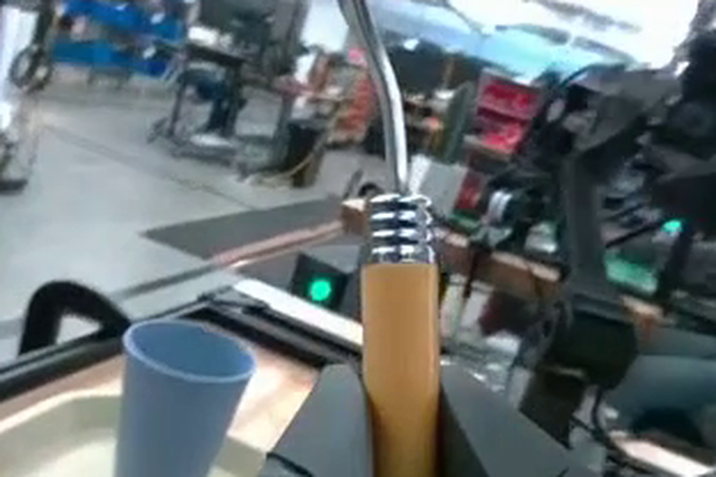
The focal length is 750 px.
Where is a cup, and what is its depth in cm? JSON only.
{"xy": [157, 475], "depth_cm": 44.7}
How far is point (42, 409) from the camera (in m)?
0.500
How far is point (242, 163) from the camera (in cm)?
573.4
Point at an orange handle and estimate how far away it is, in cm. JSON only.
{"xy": [402, 285], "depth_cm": 9.9}
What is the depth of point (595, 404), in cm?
70.1
